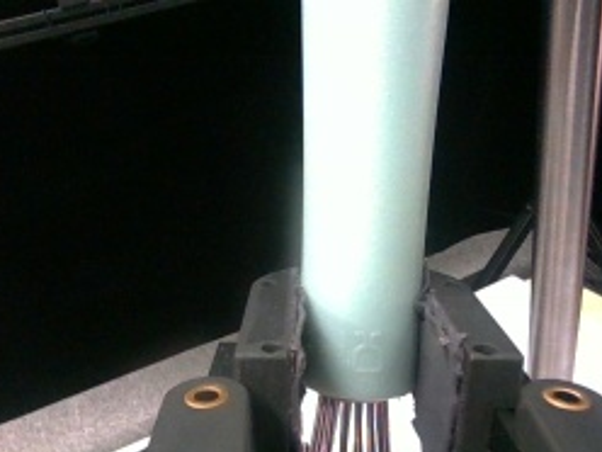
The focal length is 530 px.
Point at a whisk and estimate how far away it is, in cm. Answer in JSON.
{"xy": [372, 40], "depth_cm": 8.3}
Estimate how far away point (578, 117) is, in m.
0.16
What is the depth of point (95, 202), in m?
1.11
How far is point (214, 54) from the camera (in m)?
1.07
